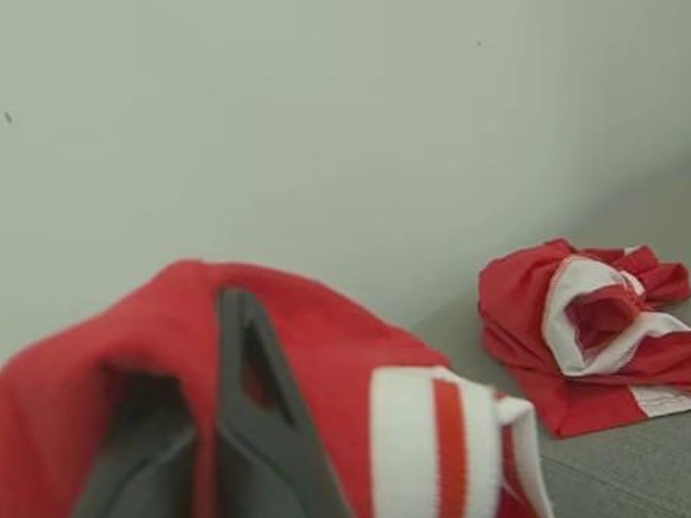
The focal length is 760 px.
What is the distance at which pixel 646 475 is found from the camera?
51.8cm

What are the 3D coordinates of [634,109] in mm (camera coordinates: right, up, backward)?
(411, 216, -1177)

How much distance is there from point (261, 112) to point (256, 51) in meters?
0.06

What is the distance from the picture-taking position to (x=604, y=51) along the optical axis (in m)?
1.09

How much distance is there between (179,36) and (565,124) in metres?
0.60

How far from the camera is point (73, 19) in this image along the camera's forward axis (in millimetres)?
563

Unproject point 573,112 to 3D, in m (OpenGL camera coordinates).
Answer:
(0.296, 0.193, -1.064)

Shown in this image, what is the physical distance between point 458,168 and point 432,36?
15.9cm

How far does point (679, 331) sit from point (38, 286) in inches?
18.64

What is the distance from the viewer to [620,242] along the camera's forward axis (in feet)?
2.69

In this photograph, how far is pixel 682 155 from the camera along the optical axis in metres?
1.32

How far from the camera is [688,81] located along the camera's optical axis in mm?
1278

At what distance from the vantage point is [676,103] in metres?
1.26

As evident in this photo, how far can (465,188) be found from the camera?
940mm

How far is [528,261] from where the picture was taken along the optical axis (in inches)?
23.37

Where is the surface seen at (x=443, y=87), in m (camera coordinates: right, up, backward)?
(0.107, 0.191, -0.878)
